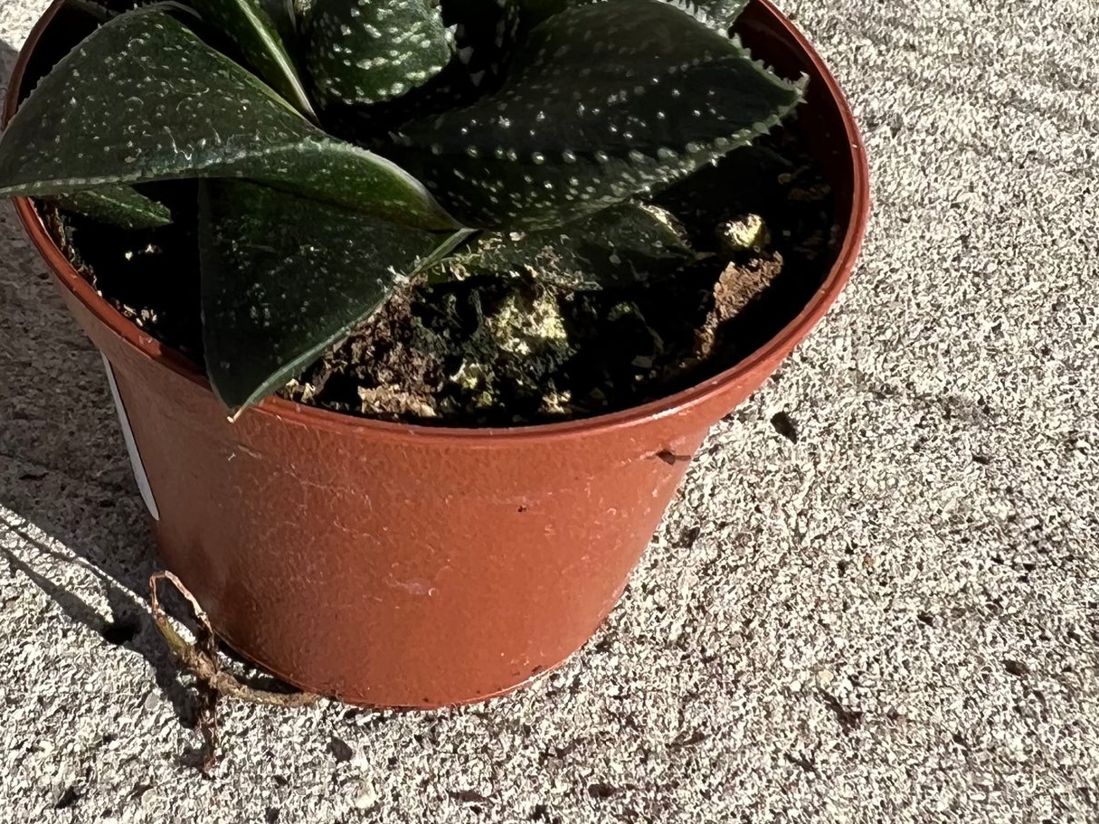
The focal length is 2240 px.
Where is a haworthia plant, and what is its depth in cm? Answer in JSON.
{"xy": [403, 52], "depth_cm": 24.1}
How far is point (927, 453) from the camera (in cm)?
33.3
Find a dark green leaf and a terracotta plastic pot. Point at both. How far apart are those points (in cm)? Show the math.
Dark green leaf: pixel (182, 129), depth ≈ 22.9 cm
Terracotta plastic pot: pixel (412, 498), depth ≈ 25.2 cm
Difference across the image ≈ 4.7 cm
Depth difference = 25.2 - 22.9 = 2.3 cm
Straight-line distance = √(difference across the image² + depth difference²) = √(4.7² + 2.3²) = 5.2 cm
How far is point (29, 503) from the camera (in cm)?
31.7
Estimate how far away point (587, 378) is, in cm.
25.8
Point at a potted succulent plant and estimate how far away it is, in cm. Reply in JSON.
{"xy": [423, 211], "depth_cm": 23.8}
